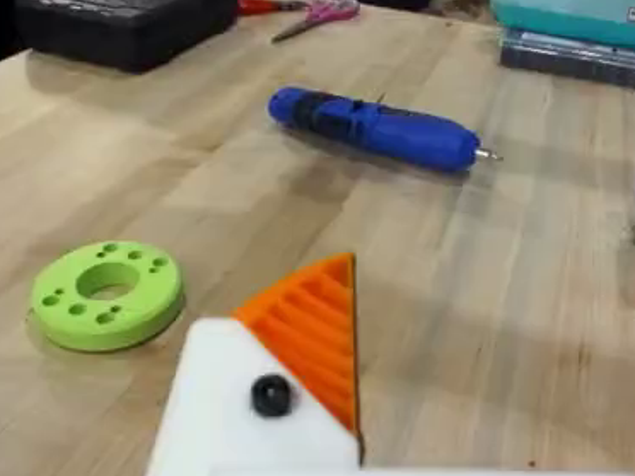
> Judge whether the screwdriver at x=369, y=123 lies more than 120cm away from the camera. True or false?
False.
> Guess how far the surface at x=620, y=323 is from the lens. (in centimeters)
Around 40.8cm.
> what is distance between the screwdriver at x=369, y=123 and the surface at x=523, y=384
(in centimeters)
Around 28.6cm.
